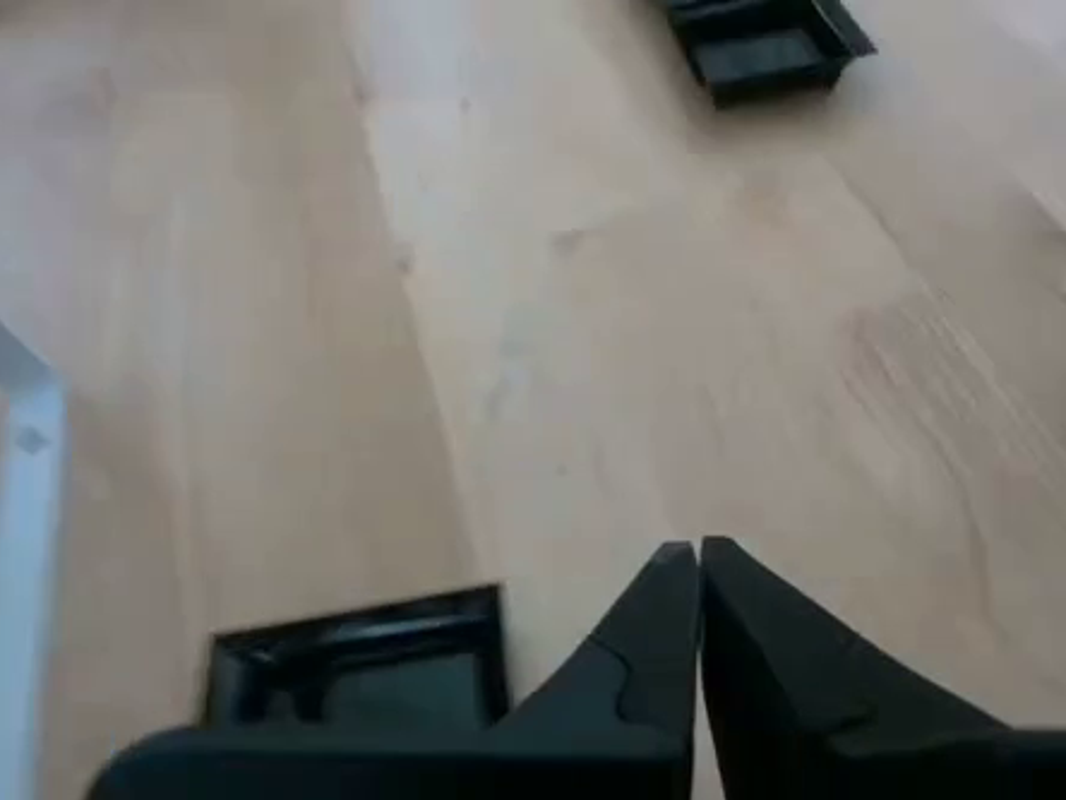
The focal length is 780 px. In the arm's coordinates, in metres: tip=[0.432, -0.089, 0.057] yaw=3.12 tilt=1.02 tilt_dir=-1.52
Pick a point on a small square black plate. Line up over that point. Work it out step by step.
Small square black plate: pixel (387, 669)
Going straight down, the gripper lands at: (697, 713)
Gap right in the image ≈ -0.065 m
Gap up in the image ≈ 0.010 m
Image right, in the arm's axes = (cos(yaw), sin(yaw)) = (cos(3.12), sin(3.12)) = (-1.000, 0.022)
Image up, in the arm's axes = (-sin(yaw), cos(yaw)) = (-0.022, -1.000)
Move = gap right · image right + gap up · image up = -0.065 · (-1.000, 0.022) + 0.010 · (-0.022, -1.000) = (0.065, -0.011) m
New position = tip + move = (0.432, -0.089) + (0.065, -0.011) = (0.497, -0.100) m
Distance to move = √(0.065² + (-0.011)²) = 0.066 m
Lined up already (within 0.02 m)? 0.066 ≥ 0.02, so no
